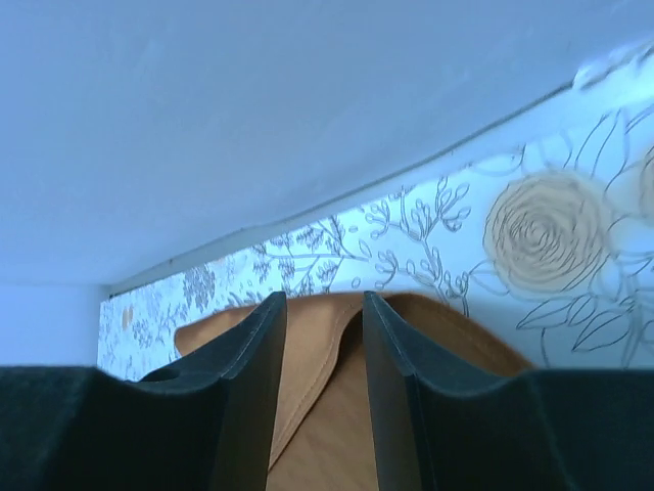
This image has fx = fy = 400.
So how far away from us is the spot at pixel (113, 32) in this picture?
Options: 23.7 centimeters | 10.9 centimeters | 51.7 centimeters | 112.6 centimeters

10.9 centimeters

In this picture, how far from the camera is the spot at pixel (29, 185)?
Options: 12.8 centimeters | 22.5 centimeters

22.5 centimeters

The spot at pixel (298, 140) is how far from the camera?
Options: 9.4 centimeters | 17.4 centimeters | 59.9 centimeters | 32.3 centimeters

17.4 centimeters

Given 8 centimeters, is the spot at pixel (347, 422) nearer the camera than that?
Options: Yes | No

No

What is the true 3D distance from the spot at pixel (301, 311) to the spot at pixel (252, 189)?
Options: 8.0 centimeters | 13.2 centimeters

8.0 centimeters

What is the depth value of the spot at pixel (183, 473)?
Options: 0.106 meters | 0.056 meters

0.056 meters

